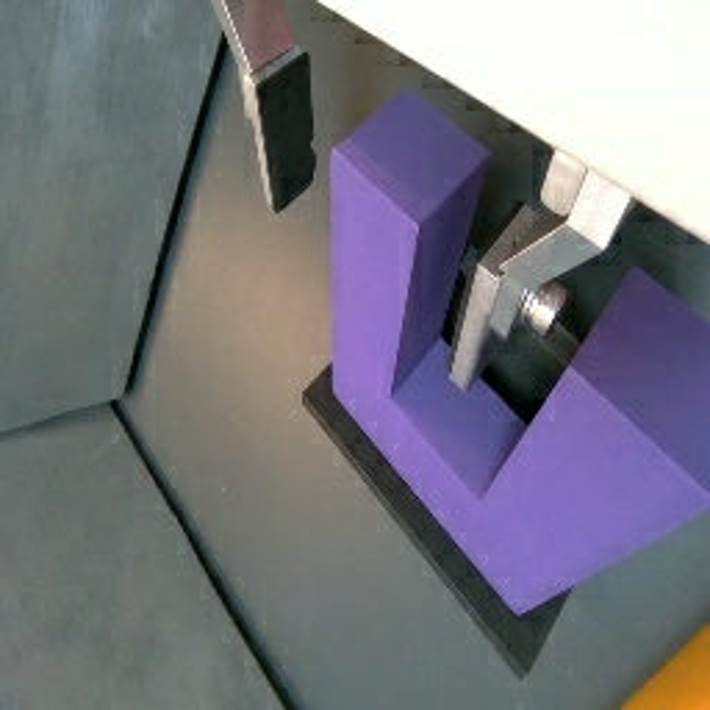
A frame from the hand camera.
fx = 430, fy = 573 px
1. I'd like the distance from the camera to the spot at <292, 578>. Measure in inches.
Depth: 10.2 in.
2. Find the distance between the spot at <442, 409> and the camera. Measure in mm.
The spot at <442, 409> sits about 154 mm away.
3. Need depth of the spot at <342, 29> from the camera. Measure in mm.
Roughly 213 mm from the viewpoint.
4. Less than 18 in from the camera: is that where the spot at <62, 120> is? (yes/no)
yes
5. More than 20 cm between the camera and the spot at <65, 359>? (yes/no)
yes
